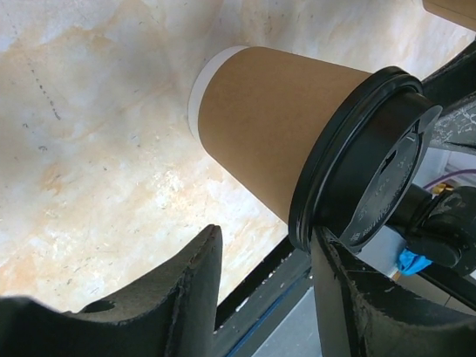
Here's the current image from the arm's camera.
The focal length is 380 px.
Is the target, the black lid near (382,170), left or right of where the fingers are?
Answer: Right.
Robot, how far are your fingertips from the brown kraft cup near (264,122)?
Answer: 45 millimetres.
